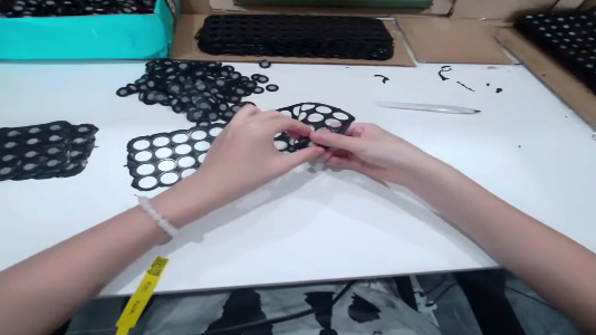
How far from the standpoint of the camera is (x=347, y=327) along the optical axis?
0.40 metres

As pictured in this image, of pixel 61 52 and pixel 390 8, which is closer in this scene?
pixel 61 52

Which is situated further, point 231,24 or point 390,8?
point 390,8

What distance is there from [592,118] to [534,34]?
0.26 meters

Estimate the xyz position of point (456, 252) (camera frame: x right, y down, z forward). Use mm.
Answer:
(155, 108, 373)

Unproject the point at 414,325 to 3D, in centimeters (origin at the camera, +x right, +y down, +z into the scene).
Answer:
(12.4, 22.1, 42.1)

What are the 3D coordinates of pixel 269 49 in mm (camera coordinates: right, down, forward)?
(-44, -247, 538)

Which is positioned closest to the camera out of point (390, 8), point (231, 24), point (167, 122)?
point (167, 122)

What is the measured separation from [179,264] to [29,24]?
1.465 feet

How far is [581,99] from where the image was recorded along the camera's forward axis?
1.786 feet

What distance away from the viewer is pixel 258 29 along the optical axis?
0.54 metres

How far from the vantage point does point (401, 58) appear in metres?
0.58

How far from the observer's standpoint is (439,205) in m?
0.37

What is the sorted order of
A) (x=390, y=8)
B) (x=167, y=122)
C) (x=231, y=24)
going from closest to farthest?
1. (x=167, y=122)
2. (x=231, y=24)
3. (x=390, y=8)

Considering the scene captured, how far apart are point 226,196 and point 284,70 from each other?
0.32 metres

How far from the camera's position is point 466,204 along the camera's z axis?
1.155 ft

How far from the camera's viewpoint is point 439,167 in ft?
1.14

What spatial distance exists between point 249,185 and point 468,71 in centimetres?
47.3

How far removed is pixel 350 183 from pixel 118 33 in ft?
1.32

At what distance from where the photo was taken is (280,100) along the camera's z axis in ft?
1.61

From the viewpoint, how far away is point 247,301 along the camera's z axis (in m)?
0.42

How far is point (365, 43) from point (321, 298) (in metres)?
0.47
